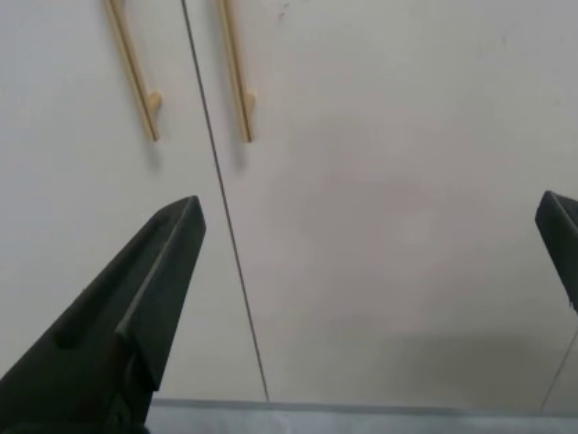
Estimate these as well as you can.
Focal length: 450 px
1. Distance from camera: which is greater, the point at (197, 339) or the point at (207, 2)?
point at (197, 339)
2. What's the depth to the point at (187, 33), in inches? Roughly is fine.
14
3. Depth estimate for the point at (318, 276), please. (Unit: inches) Roughly is fine.
20
4. What is the depth value of the point at (239, 83), in inches? Roughly is fine.
14
